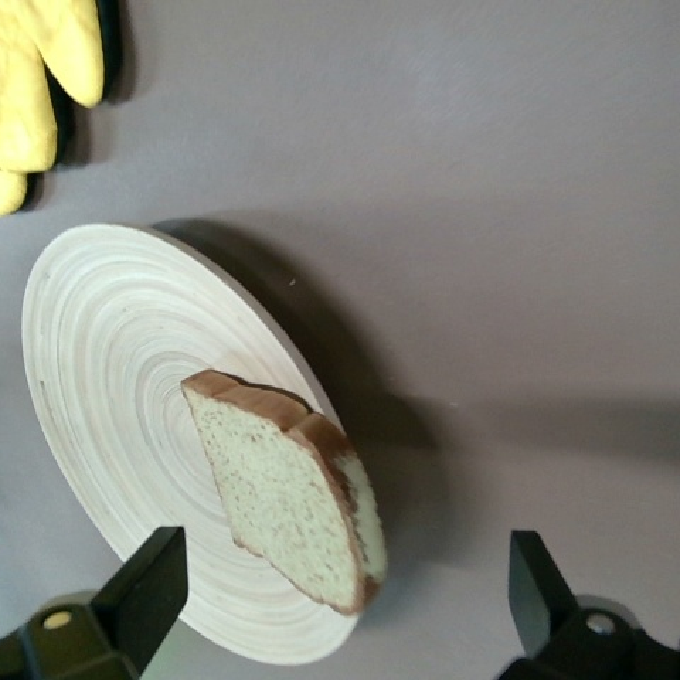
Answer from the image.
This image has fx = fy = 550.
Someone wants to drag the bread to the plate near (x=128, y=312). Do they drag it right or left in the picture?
left
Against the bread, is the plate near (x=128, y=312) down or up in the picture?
up
